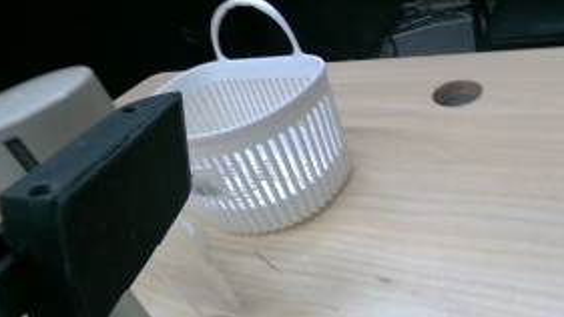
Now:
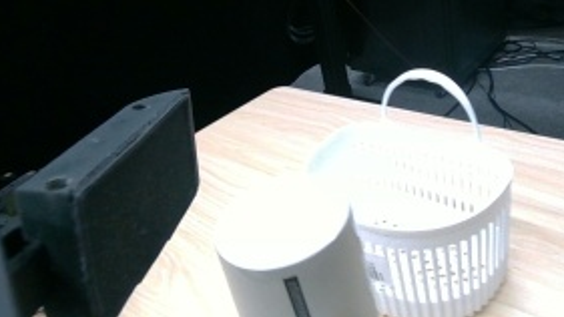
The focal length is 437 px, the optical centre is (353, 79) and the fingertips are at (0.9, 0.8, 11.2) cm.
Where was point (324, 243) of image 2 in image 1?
[47, 105]
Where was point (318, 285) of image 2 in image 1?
[47, 144]
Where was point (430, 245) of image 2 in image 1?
[249, 143]
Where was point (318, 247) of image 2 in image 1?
[37, 107]
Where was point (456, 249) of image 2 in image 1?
[277, 143]
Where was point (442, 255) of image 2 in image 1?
[265, 152]
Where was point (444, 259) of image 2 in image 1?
[269, 156]
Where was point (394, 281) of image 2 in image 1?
[231, 192]
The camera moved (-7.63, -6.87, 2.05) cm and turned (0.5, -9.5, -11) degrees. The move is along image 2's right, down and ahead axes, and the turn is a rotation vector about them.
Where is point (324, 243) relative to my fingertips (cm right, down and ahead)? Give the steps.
Match in image 1: (47, 105)
Lens distortion: small
With the camera's turn undone = (47, 105) rotated by (-0.5, 9.5, 11) degrees = (144, 59)
Shift in y = 59 − 243 = -184 px
Pixels from centre = 59 − 79 = -20 px
Depth = (focal length × move down − pixels from centre × move ahead) ÷ shift = (437 × (-6.87) − (-20) × 2.05) ÷ (-184) = (-3002.19 − (-41)) ÷ (-184) = -2961.19 ÷ (-184) = 16.1 cm
Right of the camera = (x − centre x) × depth ÷ focal length = (324 − 353) × 16.1 ÷ 437 = -1.1 cm
Down from the camera = (y − centre y) × depth ÷ focal length = (243 − 79) × 16.1 ÷ 437 = 6.0 cm
From the fingertips = (right, down, depth) − fingertips = (-1.1, 6.0, 16.1) − (0.9, 0.8, 11.2) = (-2.0, 5.2, 4.9) cm
Between the fingers? no
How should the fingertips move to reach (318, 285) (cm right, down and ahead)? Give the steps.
Match in image 1: (47, 144)
Lens distortion: small
With the camera's turn undone = (47, 144) rotated by (-0.5, 9.5, 11) degrees = (138, 94)
Shift in y = 94 − 285 = -191 px
Pixels from centre = 94 − 79 = 15 px
Depth = (focal length × move down − pixels from centre × move ahead) ÷ shift = (437 × (-6.87) − 15 × 2.05) ÷ (-191) = (-3002.19 − 30.75) ÷ (-191) = -3032.94 ÷ (-191) = 15.9 cm
Right of the camera = (x − centre x) × depth ÷ focal length = (318 − 353) × 15.9 ÷ 437 = -1.3 cm
Down from the camera = (y − centre y) × depth ÷ focal length = (285 − 79) × 15.9 ÷ 437 = 7.5 cm
From the fingertips = (right, down, depth) − fingertips = (-1.3, 7.5, 15.9) − (0.9, 0.8, 11.2) = (-2.2, 6.7, 4.7) cm
Between the fingers? no
